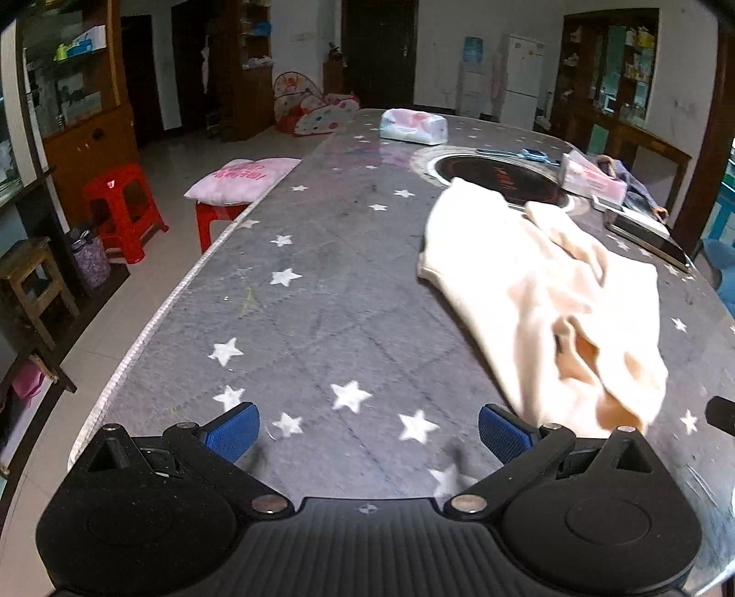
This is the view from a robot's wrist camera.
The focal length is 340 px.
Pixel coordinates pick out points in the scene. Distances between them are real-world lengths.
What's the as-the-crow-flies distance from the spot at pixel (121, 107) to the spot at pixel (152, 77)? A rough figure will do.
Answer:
Looks like 2.9 m.
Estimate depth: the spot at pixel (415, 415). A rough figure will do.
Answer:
I'd estimate 0.2 m.
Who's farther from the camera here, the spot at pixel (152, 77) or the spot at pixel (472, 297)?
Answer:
My answer is the spot at pixel (152, 77).
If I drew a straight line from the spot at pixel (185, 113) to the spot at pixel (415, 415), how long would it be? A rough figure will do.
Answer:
About 5.0 m.
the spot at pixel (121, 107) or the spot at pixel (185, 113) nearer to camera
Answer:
The nearer one is the spot at pixel (121, 107).
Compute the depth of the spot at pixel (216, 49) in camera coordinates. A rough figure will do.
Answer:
2.4 m or so.
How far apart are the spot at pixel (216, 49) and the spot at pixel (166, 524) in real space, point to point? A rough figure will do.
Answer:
Around 4.1 m.
